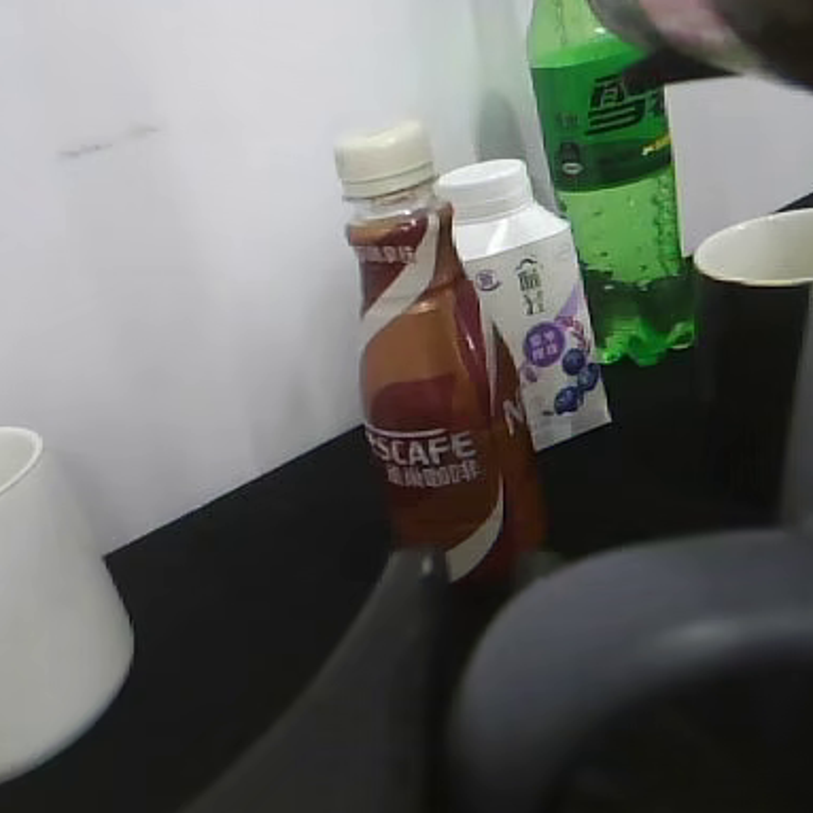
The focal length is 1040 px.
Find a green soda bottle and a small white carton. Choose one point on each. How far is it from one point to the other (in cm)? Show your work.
Green soda bottle: pixel (601, 170), depth ~ 47.5 cm
Small white carton: pixel (527, 308), depth ~ 42.9 cm
Offset across the image ~ 7.4 cm
Depth offset = 47.5 - 42.9 = 4.6 cm
Straight-line distance = sqrt(offset across the image**2 + depth offset**2) = sqrt(7.4**2 + 4.6**2) = 8.7 cm
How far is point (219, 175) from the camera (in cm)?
45.3
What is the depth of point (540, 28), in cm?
47.9
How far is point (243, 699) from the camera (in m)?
0.330
